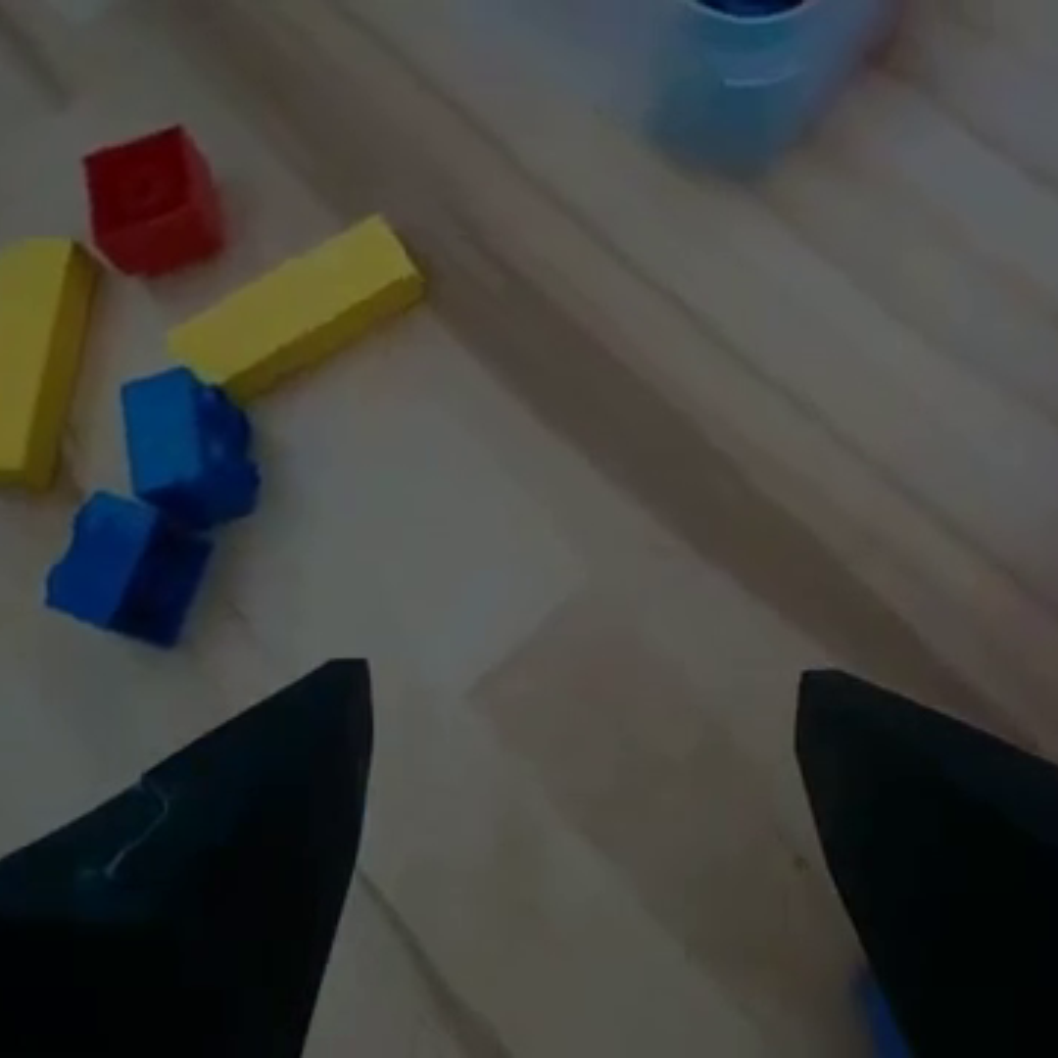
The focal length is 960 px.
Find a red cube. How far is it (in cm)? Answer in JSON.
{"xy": [154, 201], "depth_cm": 27.8}
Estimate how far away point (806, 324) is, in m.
0.257
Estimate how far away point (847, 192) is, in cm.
26.6
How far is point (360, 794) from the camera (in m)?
0.101
